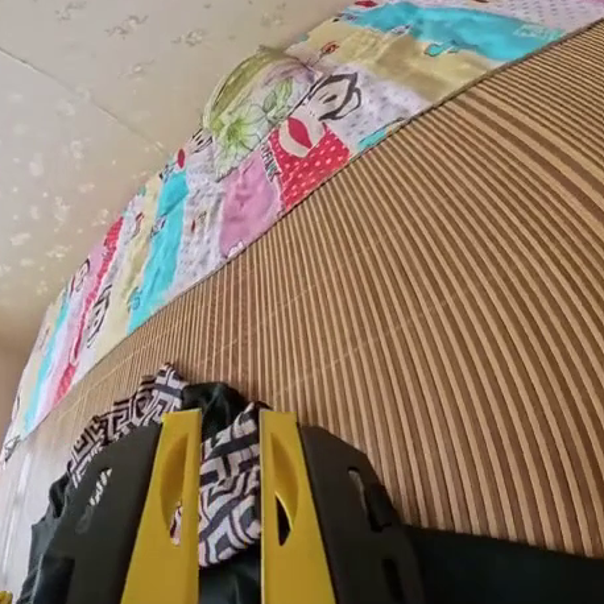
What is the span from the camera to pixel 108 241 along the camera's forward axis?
1.216m

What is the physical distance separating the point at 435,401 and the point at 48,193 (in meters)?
1.465

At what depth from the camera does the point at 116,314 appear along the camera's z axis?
0.700 metres

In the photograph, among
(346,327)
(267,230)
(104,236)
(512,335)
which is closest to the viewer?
(512,335)

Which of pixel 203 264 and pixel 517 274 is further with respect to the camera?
pixel 203 264

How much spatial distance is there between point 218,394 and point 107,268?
2.888 feet

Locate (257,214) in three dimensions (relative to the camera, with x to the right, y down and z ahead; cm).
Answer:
(-5.9, -12.7, 53.7)

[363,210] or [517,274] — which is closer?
[517,274]

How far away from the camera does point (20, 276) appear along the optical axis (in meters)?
1.372

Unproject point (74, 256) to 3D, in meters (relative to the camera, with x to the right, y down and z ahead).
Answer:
(-0.916, -0.242, 1.370)

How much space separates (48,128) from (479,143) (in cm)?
127.8

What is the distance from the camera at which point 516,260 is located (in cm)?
23.4

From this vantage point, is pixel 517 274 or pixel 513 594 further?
pixel 517 274

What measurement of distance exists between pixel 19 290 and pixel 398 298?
5.821ft

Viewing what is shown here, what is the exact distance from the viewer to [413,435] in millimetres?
206

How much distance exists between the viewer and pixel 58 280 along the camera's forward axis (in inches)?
56.38

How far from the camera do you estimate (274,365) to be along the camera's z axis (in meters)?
0.322

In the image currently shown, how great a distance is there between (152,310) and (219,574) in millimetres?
460

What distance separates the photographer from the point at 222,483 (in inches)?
9.40

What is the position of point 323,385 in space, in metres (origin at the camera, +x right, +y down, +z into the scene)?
(0.017, 0.061, 0.273)

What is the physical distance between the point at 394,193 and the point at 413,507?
276 millimetres

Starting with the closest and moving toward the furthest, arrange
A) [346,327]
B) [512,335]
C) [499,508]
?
[499,508], [512,335], [346,327]

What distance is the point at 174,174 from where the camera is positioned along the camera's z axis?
103.1 centimetres
